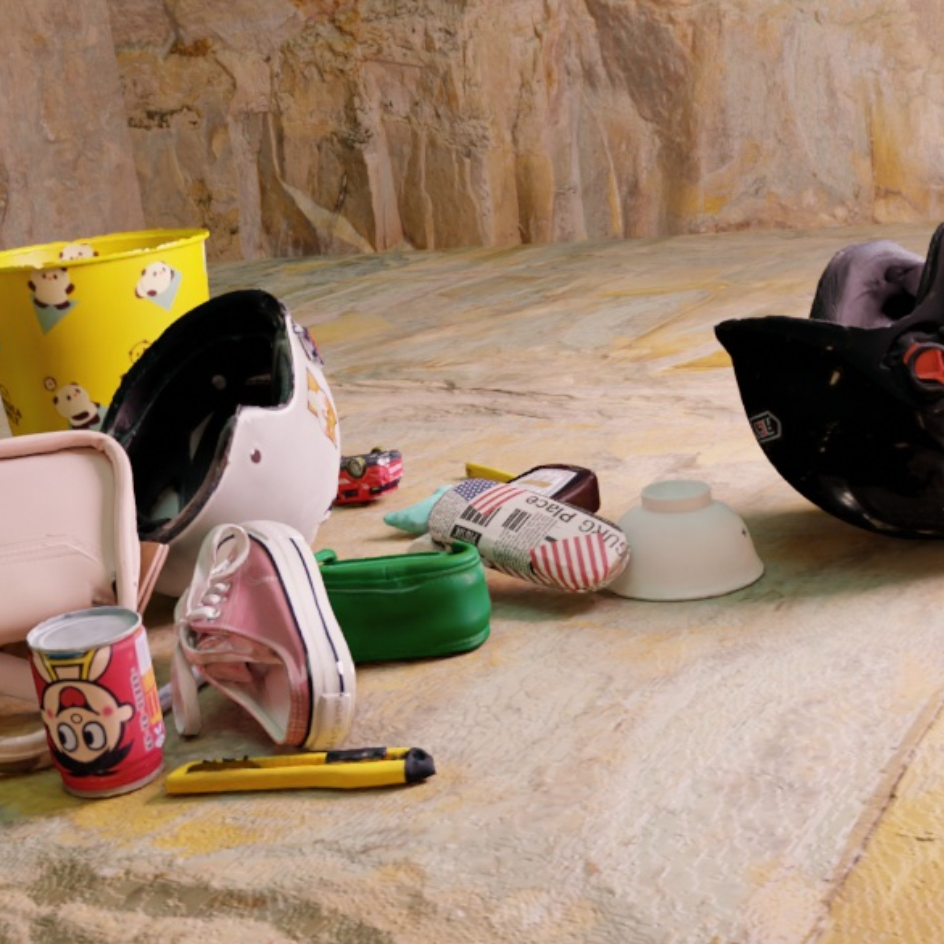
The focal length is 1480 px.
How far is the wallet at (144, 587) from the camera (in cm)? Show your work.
Endpoints: (9, 653), (157, 543)
Real span ≈ 12.9 cm
Span in the image = sqrt((157 - 9)^2 + (653 - 543)^2) = 184 px
Distance = focal length * real span / span in the image = 1480 * 12.9 / 184 = 103.8 cm
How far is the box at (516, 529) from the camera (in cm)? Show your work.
Endpoints: (437, 499), (621, 573)
Real span ≈ 14.3 cm
Span in the image = sqrt((621 - 437)^2 + (573 - 499)^2) = 198 px
Distance = focal length * real span / span in the image = 1480 * 14.3 / 198 = 106.9 cm
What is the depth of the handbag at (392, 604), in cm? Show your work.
Endpoints: (331, 606), (490, 600)
Real span ≈ 10.9 cm
Span in the image = sqrt((490 - 331)^2 + (606 - 600)^2) = 159 px
Distance = focal length * real span / span in the image = 1480 * 10.9 / 159 = 101.5 cm
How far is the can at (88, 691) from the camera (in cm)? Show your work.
Endpoints: (81, 609), (119, 795)
Real span ≈ 10.9 cm
Span in the image = sqrt((119 - 81)^2 + (795 - 609)^2) = 190 px
Distance = focal length * real span / span in the image = 1480 * 10.9 / 190 = 84.9 cm
